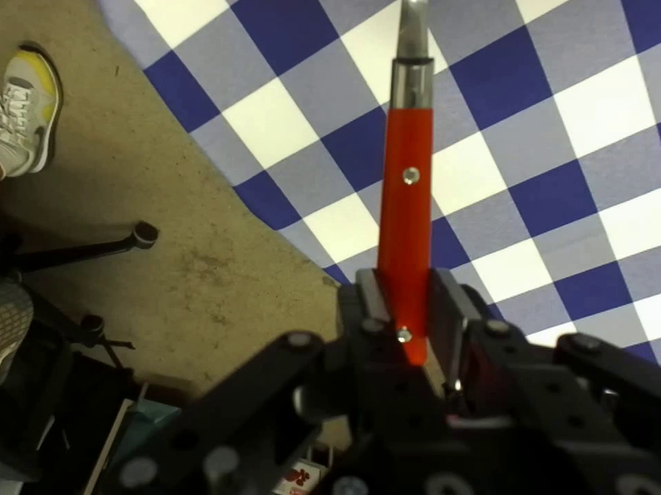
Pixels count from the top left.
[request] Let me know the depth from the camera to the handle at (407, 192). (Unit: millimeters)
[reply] 156
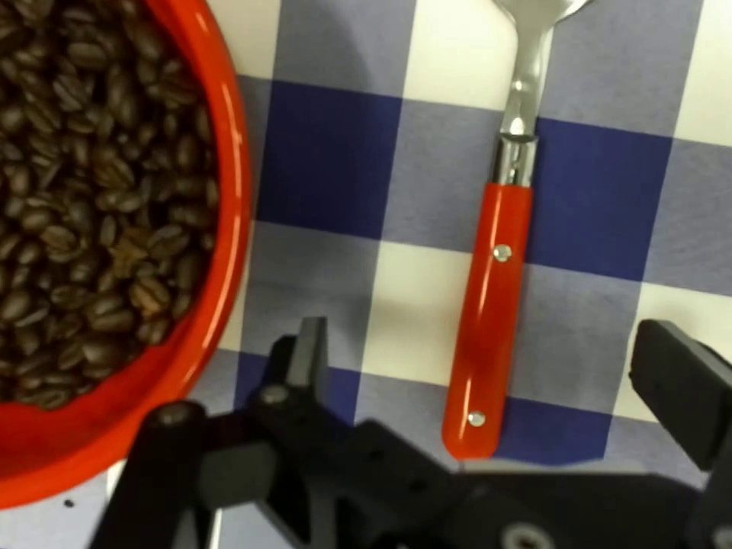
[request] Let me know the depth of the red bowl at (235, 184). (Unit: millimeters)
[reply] 126
